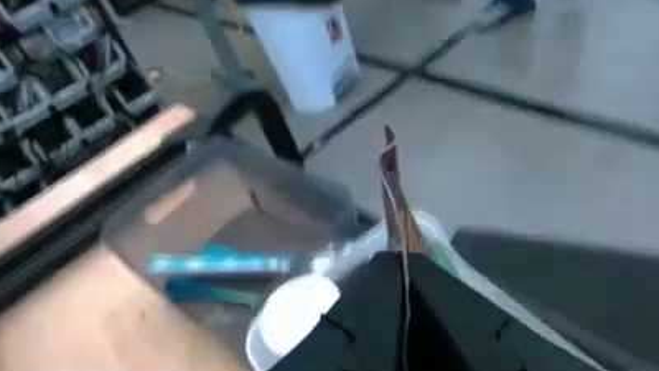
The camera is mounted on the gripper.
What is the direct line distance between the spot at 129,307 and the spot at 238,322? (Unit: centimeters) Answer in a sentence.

The distance separating the spot at 129,307 and the spot at 238,322 is roughly 13 centimeters.

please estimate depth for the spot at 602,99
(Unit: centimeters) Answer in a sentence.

The range from the camera to the spot at 602,99 is 179 centimeters.

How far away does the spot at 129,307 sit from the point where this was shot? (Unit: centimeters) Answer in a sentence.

The distance between the lens and the spot at 129,307 is 49 centimeters.

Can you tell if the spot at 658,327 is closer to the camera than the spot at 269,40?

yep

